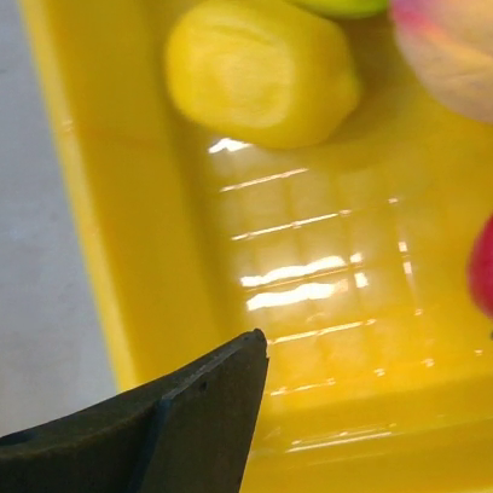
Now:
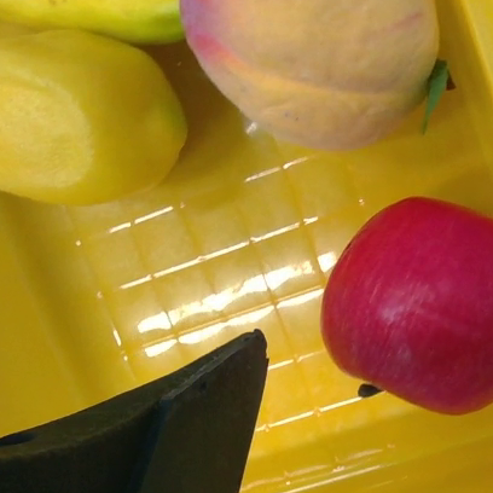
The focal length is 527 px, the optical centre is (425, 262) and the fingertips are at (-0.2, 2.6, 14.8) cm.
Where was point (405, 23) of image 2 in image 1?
out of view
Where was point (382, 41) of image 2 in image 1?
out of view
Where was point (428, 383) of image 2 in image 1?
out of view
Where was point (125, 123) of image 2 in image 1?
[322, 80]
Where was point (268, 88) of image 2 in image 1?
[463, 59]
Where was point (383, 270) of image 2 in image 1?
out of view
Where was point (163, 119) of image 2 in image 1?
[352, 80]
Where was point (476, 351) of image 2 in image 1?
out of view
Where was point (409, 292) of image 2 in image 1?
out of view
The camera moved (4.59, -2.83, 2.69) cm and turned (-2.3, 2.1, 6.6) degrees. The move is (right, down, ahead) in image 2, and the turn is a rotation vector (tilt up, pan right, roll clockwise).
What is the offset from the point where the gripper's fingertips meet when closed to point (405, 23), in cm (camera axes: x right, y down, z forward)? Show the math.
Match in image 1: out of view, so can't triangulate
Estimated depth ≈ 15.5 cm
Right of the camera = (x - centre x) × depth / focal length = (405 - 425) × 15.5 / 527 = -0.6 cm
Down from the camera = (y - centre y) × depth / focal length = (23 - 262) × 15.5 / 527 = -7.0 cm
From the fingertips = (right, down, depth) - fingertips = (-0.6, -7.0, 15.5) - (-0.2, 2.6, 14.8) = (-0.4, -9.6, 0.7) cm
Between the fingers? no
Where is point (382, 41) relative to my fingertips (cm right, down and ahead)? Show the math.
Match in image 1: out of view, so can't triangulate
Estimated depth ≈ 15.4 cm
Right of the camera = (x - centre x) × depth / focal length = (382 - 425) × 15.4 / 527 = -1.3 cm
Down from the camera = (y - centre y) × depth / focal length = (41 - 262) × 15.4 / 527 = -6.5 cm
From the fingertips = (right, down, depth) - fingertips = (-1.3, -6.5, 15.4) - (-0.2, 2.6, 14.8) = (-1.1, -9.1, 0.6) cm
Between the fingers? no
